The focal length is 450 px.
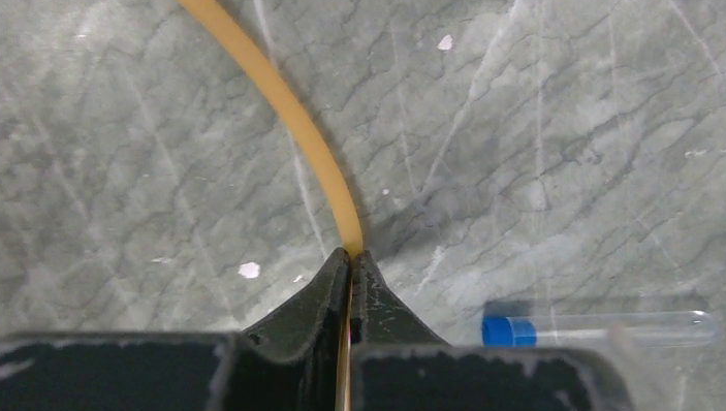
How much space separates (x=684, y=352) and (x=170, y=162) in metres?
0.202

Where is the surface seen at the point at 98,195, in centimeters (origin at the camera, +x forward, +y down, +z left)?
(14.5, -0.3, 8.5)

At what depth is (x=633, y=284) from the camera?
15.8 cm

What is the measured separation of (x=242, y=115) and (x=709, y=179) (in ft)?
0.493

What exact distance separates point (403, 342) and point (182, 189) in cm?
9.8

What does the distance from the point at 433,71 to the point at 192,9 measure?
68mm

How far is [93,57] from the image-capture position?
0.127 m

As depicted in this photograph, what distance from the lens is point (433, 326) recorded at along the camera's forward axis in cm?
16.6

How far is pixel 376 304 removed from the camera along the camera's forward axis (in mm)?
95

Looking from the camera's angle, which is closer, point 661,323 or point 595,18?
point 595,18

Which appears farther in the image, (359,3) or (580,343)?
(580,343)

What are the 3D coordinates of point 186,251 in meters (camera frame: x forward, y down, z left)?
(0.153, 0.016, 0.060)

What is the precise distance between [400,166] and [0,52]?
0.119 meters

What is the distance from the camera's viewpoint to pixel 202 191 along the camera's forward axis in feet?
0.472

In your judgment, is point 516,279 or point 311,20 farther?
point 516,279

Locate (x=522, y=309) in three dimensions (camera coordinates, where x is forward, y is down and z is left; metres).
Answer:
(0.163, 0.038, -0.059)

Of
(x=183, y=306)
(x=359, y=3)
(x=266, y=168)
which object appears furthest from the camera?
(x=183, y=306)

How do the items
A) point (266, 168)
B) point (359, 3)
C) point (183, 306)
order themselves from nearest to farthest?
point (359, 3)
point (266, 168)
point (183, 306)

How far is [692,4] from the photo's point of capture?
12.0cm

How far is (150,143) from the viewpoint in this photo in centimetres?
13.7

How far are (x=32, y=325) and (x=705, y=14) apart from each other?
244 millimetres

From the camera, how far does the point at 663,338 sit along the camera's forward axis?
16.9cm

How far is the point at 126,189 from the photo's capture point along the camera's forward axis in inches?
5.66
